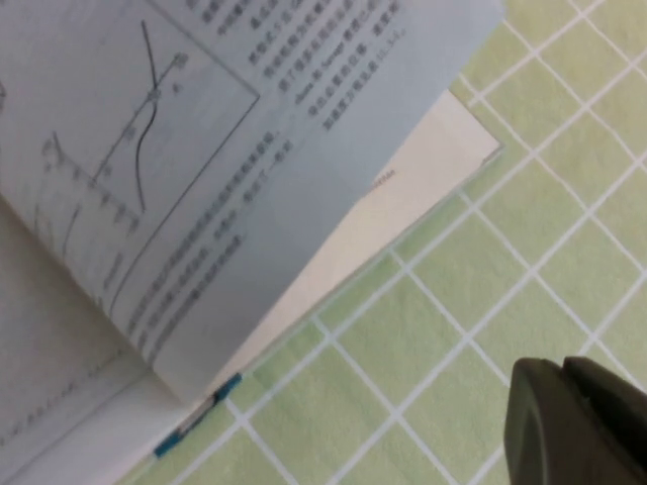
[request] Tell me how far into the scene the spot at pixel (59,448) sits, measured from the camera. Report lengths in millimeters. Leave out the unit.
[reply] 201
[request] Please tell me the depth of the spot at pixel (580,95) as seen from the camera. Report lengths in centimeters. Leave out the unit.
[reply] 35
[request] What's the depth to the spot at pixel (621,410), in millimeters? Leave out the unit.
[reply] 91
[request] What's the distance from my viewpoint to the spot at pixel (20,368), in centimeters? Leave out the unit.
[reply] 21
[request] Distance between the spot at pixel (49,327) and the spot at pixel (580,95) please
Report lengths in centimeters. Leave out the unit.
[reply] 30
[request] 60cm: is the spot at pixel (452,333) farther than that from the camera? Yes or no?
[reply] no
